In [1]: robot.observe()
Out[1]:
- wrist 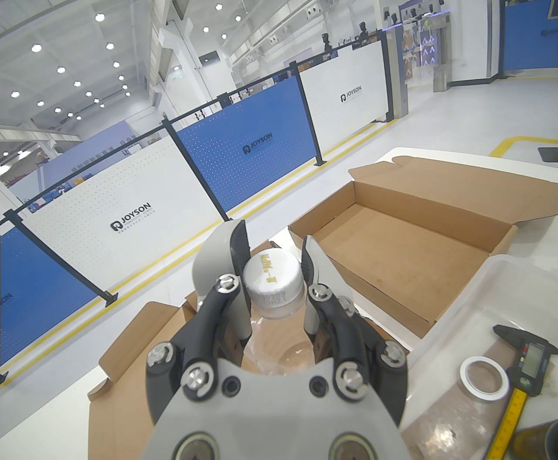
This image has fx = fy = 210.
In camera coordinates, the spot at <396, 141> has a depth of 243 centimeters.
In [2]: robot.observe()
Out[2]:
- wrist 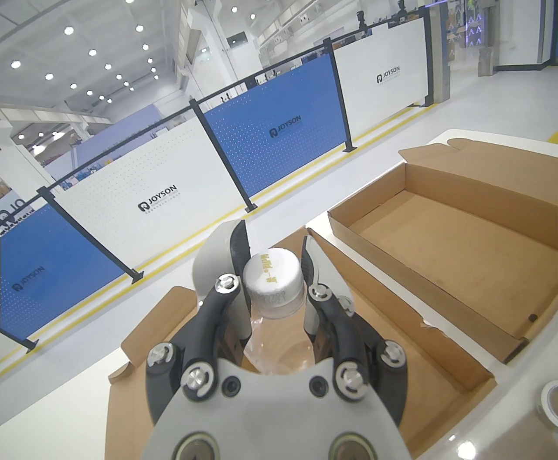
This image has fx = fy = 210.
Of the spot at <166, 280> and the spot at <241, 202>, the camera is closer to the spot at <166, 280>.
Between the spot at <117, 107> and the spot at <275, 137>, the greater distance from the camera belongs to the spot at <117, 107>.
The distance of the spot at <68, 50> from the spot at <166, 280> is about 391 centimeters.
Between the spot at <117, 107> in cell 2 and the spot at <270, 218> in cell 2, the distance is 369 centimeters.
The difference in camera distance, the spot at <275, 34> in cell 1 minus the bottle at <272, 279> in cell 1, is 316 centimeters.
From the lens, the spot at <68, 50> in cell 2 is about 273 centimeters away.
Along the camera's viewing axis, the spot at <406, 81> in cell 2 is 248 centimeters out.
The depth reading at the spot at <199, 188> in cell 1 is 221 centimeters.
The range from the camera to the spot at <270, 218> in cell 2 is 212 centimeters.
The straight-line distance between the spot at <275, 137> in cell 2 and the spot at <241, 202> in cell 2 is 81 centimeters.
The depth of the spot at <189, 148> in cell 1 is 201 centimeters.
